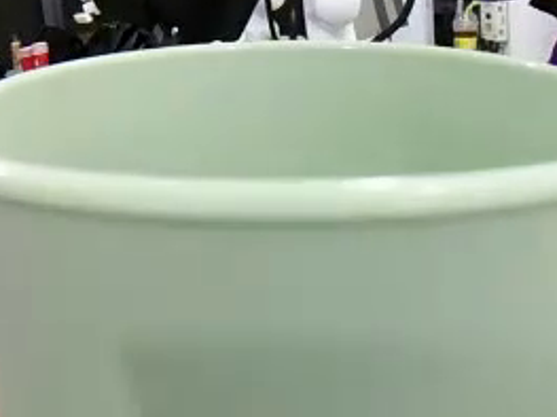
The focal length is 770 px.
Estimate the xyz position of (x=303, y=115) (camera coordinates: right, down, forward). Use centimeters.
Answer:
(0.4, -1.6, 12.8)

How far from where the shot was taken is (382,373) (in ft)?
0.195

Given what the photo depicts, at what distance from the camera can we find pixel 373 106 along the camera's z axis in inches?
4.97

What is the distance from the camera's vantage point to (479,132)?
117 mm

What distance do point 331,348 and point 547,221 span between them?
0.065ft

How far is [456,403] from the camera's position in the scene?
0.204 feet

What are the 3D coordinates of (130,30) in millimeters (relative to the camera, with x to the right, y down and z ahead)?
(-85, -103, 428)

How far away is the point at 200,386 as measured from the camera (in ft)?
0.199

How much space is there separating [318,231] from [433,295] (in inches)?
0.42

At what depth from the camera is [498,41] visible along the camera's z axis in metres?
3.858

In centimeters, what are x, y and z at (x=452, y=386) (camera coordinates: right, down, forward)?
(1.4, 1.5, 6.1)

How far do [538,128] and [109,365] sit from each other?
7.3 cm

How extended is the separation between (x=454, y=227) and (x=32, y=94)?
0.069 m

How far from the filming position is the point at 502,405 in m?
0.064

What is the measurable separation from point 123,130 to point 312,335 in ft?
0.226

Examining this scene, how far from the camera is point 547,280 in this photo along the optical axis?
0.061m

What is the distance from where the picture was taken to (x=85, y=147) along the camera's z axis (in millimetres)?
112
